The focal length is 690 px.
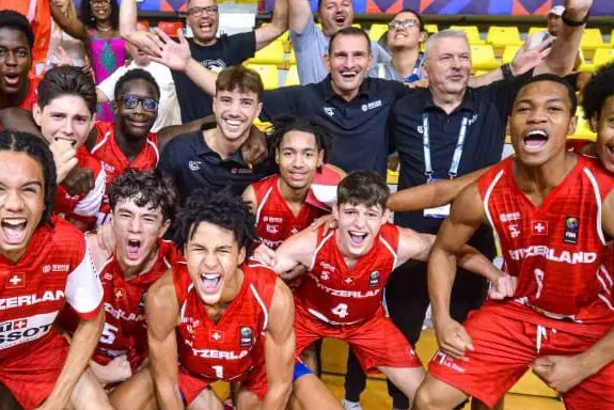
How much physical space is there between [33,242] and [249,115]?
139cm

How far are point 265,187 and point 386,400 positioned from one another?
1.86 metres

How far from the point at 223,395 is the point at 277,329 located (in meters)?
1.93

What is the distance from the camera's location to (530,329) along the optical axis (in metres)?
3.09

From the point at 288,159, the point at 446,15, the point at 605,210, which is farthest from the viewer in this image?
the point at 446,15

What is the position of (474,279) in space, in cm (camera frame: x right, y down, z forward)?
(90, 41, 382)

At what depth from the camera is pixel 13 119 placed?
3335 millimetres

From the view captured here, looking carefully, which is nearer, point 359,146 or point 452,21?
point 359,146

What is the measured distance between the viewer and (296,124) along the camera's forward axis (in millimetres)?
3510

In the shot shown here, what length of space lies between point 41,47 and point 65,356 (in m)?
3.73

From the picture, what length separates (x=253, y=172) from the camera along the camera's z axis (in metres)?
3.76

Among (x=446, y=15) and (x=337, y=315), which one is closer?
(x=337, y=315)

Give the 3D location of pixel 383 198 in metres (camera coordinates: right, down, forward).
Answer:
(0.36, -0.03, 3.33)

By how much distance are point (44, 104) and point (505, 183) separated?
214cm

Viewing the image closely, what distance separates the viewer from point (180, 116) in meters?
4.83

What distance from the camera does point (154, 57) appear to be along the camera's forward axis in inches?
164

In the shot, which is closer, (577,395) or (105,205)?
(577,395)

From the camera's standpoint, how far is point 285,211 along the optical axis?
3.64 meters

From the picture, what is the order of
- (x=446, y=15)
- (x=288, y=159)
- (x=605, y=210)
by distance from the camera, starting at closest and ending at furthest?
(x=605, y=210) → (x=288, y=159) → (x=446, y=15)

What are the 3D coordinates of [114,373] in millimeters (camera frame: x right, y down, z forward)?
(-962, 842, 3307)

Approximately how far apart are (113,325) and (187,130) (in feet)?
4.27

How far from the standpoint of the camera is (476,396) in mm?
3038

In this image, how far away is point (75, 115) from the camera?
3.22m
